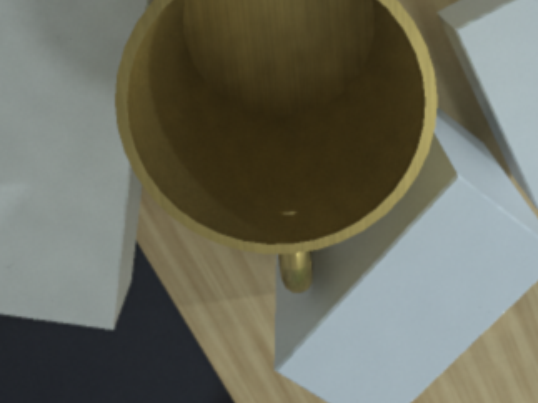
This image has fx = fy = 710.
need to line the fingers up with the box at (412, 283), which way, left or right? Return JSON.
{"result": "right"}
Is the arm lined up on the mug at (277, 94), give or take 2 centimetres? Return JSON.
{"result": false}
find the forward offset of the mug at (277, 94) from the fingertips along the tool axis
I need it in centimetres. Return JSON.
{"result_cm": 20.8}
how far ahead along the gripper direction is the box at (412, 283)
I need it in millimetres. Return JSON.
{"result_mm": 115}
